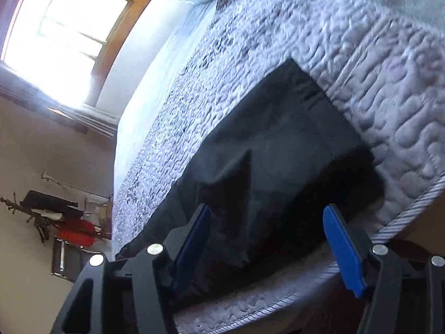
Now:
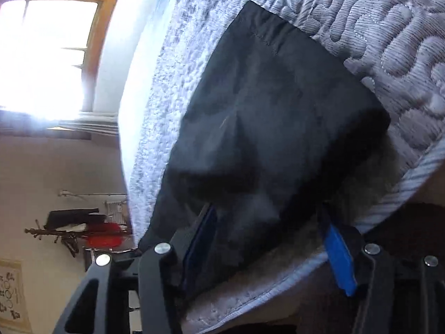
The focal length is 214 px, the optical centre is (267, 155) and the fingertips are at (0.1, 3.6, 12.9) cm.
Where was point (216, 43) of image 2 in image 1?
[253, 84]
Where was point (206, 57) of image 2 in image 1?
[240, 93]
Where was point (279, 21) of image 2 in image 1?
[314, 88]
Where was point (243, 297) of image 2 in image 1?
[239, 312]
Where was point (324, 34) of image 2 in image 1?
[354, 104]
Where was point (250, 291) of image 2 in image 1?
[249, 306]
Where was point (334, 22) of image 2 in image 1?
[364, 97]
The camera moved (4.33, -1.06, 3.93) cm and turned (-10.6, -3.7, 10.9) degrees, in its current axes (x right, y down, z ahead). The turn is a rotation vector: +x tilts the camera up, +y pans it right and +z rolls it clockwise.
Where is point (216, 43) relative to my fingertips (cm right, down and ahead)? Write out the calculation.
Same point in image 1: (253, 84)
Lens distortion: too large to triangulate
Depth ~ 26.3 cm
Right of the camera ~ -7.2 cm
Down from the camera ~ -15.6 cm
Offset = (right, down, depth) - fingertips = (-7.2, -15.6, 26.3) - (0.1, 3.6, 12.9) = (-7.3, -19.2, 13.4) cm
Is that point where the fingertips would close? no
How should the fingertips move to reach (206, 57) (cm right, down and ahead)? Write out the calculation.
Same point in image 1: (240, 93)
Lens distortion: too large to triangulate
Depth ~ 28.5 cm
Right of the camera ~ -9.2 cm
Down from the camera ~ -14.6 cm
Offset = (right, down, depth) - fingertips = (-9.2, -14.6, 28.5) - (0.1, 3.6, 12.9) = (-9.3, -18.2, 15.6) cm
Is that point where the fingertips would close? no
